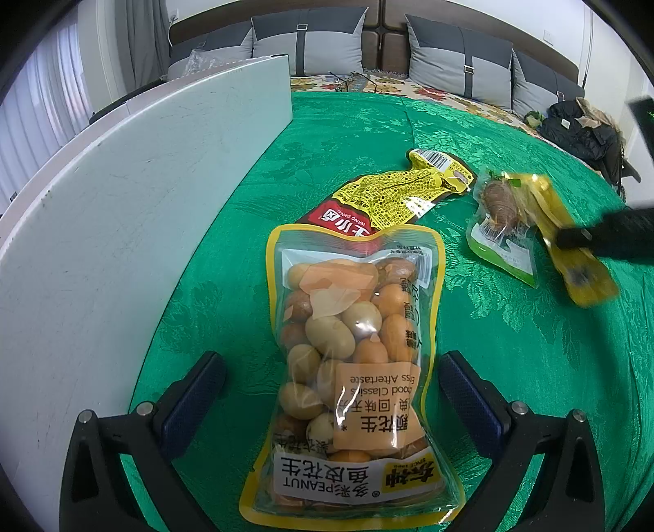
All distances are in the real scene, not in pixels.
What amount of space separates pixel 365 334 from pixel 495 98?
141.0cm

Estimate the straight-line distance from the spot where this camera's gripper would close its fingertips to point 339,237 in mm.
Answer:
59

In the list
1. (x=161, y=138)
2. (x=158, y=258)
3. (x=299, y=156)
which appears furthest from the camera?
(x=299, y=156)

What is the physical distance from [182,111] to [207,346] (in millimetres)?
135

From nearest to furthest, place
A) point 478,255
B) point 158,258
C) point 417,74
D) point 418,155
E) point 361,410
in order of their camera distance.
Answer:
point 361,410
point 158,258
point 478,255
point 418,155
point 417,74

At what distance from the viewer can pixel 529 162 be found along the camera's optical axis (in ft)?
0.86

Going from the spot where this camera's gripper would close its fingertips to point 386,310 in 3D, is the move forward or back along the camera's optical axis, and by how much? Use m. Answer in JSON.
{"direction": "back", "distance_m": 0.036}

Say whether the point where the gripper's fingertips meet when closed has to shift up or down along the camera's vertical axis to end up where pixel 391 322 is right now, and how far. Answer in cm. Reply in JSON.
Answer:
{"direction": "up", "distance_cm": 1.9}

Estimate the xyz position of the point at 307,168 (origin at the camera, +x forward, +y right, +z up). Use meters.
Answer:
(0.211, -0.021, 0.101)

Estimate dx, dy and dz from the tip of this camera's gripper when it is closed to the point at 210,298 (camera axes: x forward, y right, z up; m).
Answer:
(0.002, -0.068, 0.024)

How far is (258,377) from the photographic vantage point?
0.11 meters

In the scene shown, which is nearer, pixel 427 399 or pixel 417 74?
pixel 427 399

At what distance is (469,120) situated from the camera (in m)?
0.35

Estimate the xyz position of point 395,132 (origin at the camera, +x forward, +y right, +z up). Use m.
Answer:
(0.269, 0.081, 0.186)

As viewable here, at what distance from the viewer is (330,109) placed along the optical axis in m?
0.33

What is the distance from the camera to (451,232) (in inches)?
6.38

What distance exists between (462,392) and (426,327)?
39 millimetres

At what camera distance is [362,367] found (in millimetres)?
81

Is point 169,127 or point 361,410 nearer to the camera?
point 361,410

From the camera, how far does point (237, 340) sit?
0.12 meters

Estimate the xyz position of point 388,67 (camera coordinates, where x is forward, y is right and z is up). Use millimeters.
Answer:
(905, 294, 1075)

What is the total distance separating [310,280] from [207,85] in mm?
147

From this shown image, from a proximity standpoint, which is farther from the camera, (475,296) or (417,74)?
(417,74)

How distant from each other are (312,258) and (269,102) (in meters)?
0.21

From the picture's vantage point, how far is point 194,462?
8.1 cm

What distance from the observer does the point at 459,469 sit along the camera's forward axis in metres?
0.08

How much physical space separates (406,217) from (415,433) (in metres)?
0.13
